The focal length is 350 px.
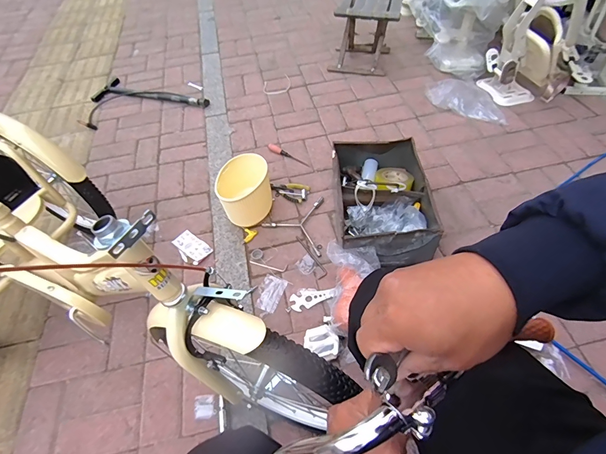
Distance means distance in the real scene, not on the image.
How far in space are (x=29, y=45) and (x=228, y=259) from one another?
1.863m

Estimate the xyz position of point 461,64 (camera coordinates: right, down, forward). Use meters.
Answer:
(0.731, -0.747, 1.605)

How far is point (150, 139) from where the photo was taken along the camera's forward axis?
4.754 feet

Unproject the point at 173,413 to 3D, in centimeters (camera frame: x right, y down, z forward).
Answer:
(-31.3, 45.1, 84.2)

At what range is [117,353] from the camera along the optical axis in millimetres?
926

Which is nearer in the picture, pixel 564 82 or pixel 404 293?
pixel 404 293

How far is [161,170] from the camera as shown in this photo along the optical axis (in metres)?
1.343

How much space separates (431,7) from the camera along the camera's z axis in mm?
1598

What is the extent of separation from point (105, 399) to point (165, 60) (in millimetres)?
1621

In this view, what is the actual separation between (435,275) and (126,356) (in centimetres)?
92.6

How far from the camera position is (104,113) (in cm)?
154.9

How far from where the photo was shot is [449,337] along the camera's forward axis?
0.781 ft

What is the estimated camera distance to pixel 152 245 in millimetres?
1140

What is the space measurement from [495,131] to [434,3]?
0.686m

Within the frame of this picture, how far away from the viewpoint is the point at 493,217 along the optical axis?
111.9 cm

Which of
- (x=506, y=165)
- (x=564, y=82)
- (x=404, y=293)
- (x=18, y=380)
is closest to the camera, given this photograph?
(x=404, y=293)

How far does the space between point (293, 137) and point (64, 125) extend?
0.985 m

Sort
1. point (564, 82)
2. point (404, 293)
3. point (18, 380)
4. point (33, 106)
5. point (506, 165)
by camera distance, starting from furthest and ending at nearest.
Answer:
1. point (33, 106)
2. point (564, 82)
3. point (506, 165)
4. point (18, 380)
5. point (404, 293)

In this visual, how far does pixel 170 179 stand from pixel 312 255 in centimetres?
63.4

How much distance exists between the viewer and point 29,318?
3.260 feet

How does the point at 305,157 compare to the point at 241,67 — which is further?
the point at 241,67

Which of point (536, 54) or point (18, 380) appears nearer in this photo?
point (18, 380)

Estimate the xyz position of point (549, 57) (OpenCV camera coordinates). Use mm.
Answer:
(912, -628, 1290)
